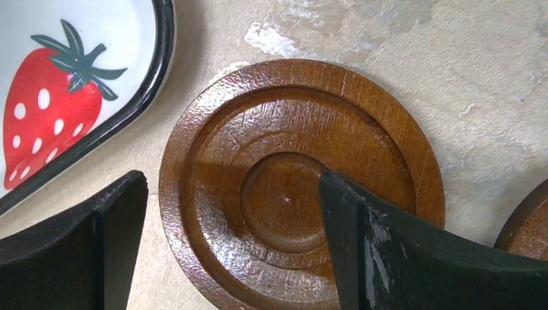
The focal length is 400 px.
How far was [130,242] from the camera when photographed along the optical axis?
0.12 meters

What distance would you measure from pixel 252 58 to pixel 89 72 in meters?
0.08

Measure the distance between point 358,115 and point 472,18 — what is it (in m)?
0.05

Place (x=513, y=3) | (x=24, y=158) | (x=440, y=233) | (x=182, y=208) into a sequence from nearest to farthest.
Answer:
(x=440, y=233) < (x=513, y=3) < (x=182, y=208) < (x=24, y=158)

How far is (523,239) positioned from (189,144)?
12.1 centimetres

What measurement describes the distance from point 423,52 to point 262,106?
0.06 m

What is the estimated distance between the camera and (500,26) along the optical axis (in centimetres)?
13.9

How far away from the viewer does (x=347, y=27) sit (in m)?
0.15

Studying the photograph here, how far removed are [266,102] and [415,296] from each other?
0.09m

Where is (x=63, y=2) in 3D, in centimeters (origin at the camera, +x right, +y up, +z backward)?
(-9.6, 7.0, -16.9)

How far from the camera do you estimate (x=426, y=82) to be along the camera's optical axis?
0.15 meters

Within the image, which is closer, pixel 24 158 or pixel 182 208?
pixel 182 208

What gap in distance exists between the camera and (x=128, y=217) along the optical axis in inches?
4.78

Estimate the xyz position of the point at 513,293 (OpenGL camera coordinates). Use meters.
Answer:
(0.029, -0.017, -0.051)

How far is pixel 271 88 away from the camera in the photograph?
0.493 ft

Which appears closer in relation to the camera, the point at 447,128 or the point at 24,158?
the point at 447,128

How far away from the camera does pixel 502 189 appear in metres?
0.15

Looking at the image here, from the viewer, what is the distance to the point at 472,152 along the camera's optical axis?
0.482ft

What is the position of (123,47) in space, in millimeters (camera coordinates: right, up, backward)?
(-66, 47, -165)

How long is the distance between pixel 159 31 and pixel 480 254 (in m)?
0.13

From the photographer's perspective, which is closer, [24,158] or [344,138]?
[344,138]

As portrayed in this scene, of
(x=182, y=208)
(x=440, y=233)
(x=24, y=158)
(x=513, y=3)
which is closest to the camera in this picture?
(x=440, y=233)

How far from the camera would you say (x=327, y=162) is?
15.2 centimetres
